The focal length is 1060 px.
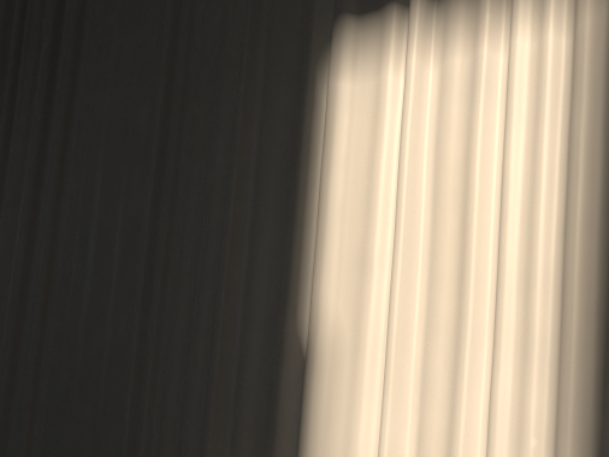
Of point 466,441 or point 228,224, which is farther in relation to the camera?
point 228,224

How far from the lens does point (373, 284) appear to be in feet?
20.6

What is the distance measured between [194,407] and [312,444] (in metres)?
1.06

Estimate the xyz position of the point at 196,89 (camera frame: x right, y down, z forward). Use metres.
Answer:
(-0.76, -0.97, 7.63)

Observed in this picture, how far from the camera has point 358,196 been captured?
6533 millimetres

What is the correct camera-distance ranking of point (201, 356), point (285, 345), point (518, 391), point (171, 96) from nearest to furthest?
point (518, 391), point (285, 345), point (201, 356), point (171, 96)

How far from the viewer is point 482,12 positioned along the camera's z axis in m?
6.29

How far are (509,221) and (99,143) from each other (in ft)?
12.0

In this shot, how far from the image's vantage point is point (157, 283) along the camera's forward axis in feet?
24.1

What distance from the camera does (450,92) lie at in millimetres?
6295

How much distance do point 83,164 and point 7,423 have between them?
2133 mm

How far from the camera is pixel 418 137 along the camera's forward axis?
6348mm

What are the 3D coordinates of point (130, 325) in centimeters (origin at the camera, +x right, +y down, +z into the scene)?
(-125, 69, 753)

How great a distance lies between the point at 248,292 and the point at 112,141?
201cm

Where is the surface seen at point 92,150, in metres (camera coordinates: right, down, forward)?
(-1.64, -0.60, 8.25)

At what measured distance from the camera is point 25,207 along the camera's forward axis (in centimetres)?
855

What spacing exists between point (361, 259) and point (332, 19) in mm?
1687

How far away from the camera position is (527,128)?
234 inches

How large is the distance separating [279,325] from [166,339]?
1.06 metres

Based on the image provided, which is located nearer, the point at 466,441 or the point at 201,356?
the point at 466,441

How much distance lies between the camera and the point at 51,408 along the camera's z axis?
784 cm

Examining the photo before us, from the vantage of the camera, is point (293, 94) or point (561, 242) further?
point (293, 94)

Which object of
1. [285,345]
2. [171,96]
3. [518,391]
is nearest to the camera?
[518,391]
